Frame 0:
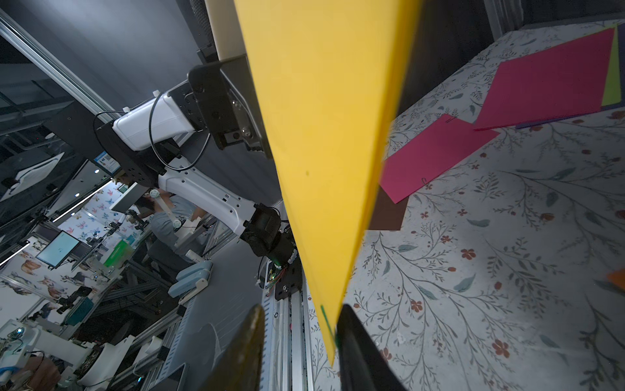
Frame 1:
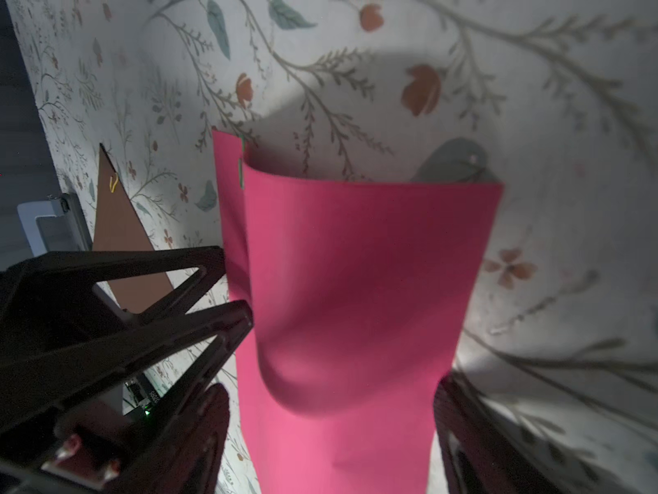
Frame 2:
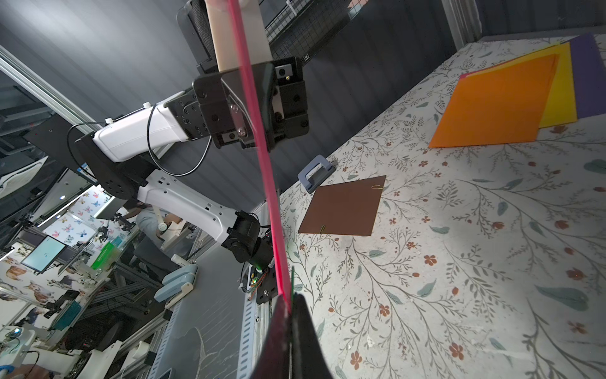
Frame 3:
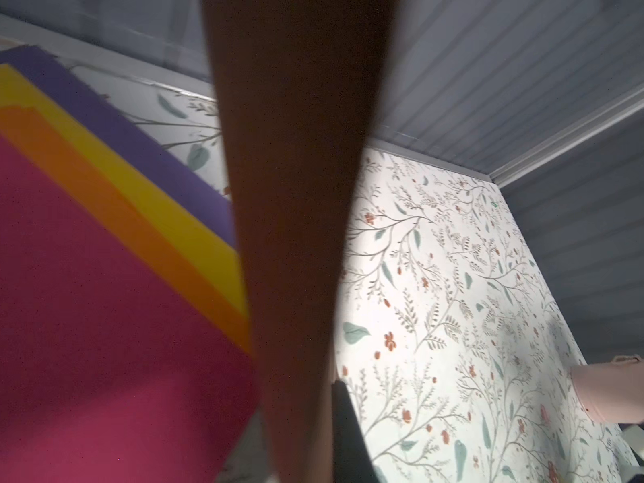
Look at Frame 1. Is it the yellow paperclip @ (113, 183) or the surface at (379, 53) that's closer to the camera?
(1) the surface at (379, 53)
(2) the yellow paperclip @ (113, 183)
(1) the surface at (379, 53)

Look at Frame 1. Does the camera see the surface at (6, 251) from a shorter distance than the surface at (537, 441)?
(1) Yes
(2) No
(2) No

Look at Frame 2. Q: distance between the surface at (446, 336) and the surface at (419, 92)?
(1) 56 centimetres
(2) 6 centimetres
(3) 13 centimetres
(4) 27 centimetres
(1) 56 centimetres

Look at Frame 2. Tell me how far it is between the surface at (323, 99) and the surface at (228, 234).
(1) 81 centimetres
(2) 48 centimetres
(2) 48 centimetres

